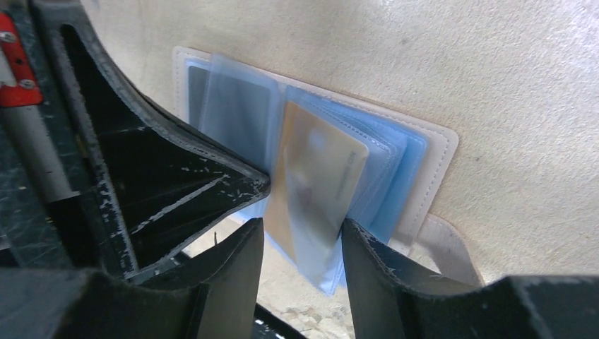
Find the distance between the spot at (60, 186) and the camera.
8.5 centimeters

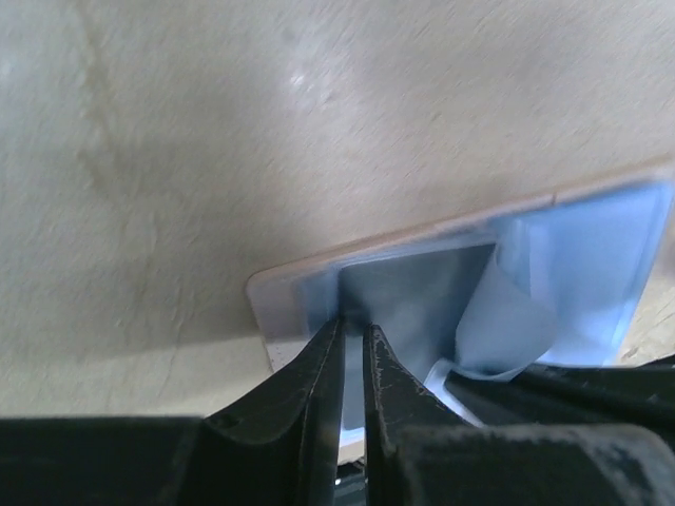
Find the distance between the spot at (118, 44) and the camera.
8.2 centimeters

